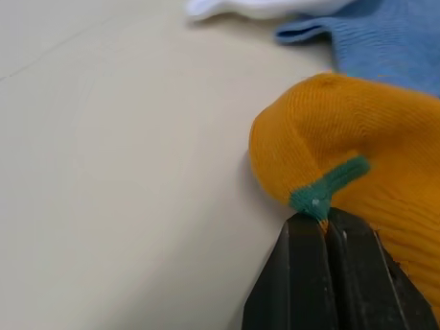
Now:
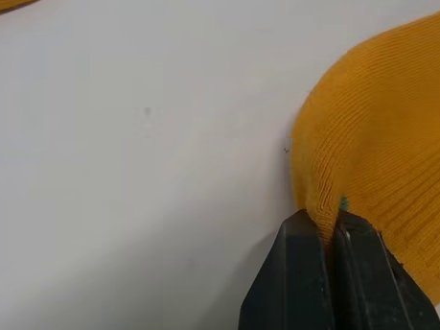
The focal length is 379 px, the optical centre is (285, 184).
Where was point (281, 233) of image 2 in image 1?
on the gripper
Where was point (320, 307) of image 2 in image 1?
on the gripper
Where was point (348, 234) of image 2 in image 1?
on the gripper
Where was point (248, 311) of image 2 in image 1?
on the gripper
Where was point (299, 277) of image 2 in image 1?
on the gripper
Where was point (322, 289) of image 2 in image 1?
on the gripper
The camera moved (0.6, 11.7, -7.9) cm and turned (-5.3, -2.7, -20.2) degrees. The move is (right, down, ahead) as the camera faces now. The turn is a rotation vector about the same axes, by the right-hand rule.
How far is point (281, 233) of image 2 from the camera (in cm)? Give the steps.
Same point in image 1: it moves with the camera, so can't triangulate
Depth ~ 7.7 cm
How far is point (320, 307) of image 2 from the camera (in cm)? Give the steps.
Same point in image 1: it moves with the camera, so can't triangulate
Depth ~ 6.0 cm
